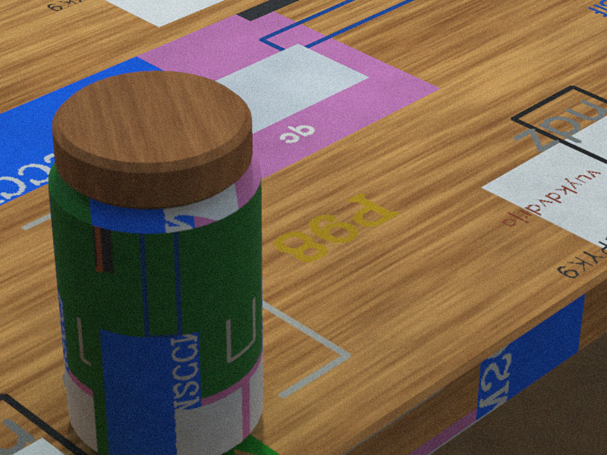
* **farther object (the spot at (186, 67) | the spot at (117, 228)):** The spot at (186, 67)
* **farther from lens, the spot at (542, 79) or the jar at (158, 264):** The spot at (542, 79)
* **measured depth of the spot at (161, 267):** 47.4 centimeters
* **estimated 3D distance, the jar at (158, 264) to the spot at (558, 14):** 36.7 centimeters
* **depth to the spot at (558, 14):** 78.6 centimeters
